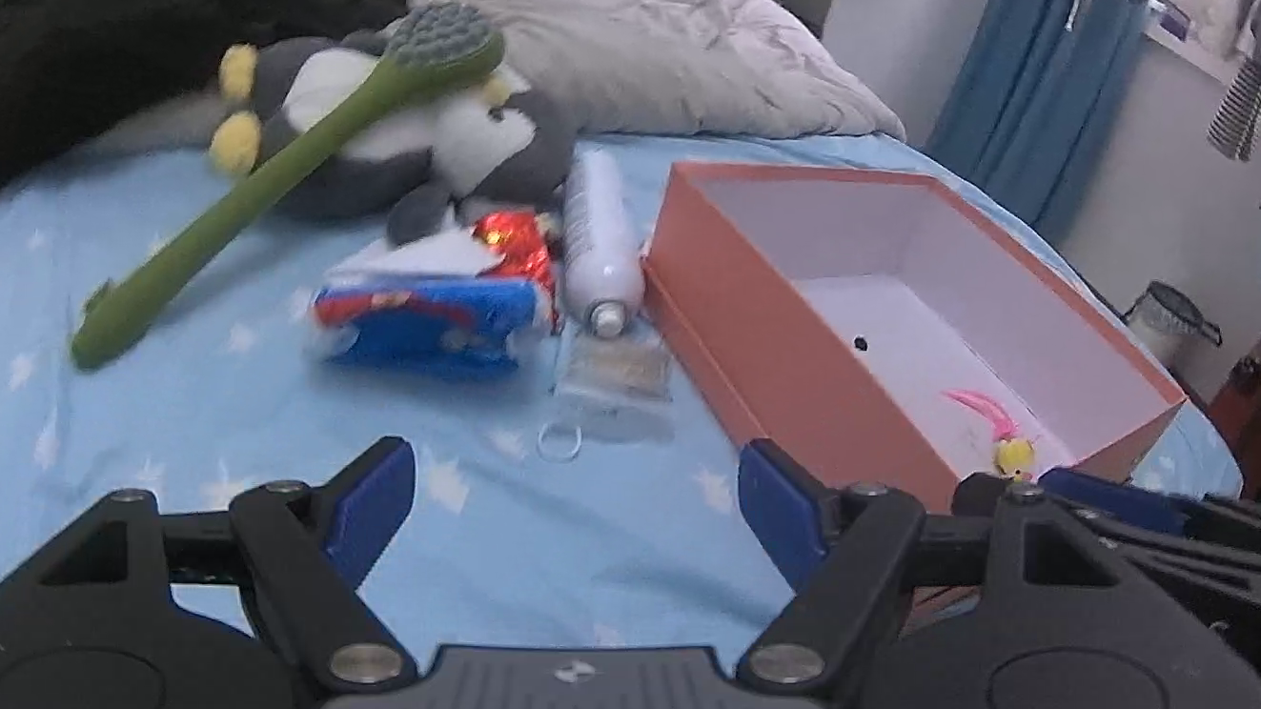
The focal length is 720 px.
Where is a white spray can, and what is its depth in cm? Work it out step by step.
Position in the image: (603, 274)
Edges: (564, 244), (638, 244)
Size in pixels = 638 - 564 = 74 px
True size ≈ 5.8 cm
Depth = focal length × true size / size in pixels = 720 × 5.8 / 74 = 56.4 cm
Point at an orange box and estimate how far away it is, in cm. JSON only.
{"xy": [767, 266], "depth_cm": 43.4}
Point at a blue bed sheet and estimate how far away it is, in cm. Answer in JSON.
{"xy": [227, 408], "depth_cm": 40.0}
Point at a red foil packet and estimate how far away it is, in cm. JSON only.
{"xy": [513, 235], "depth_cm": 56.2}
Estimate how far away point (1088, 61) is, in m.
1.834
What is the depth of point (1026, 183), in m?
2.136
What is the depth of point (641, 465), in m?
0.442
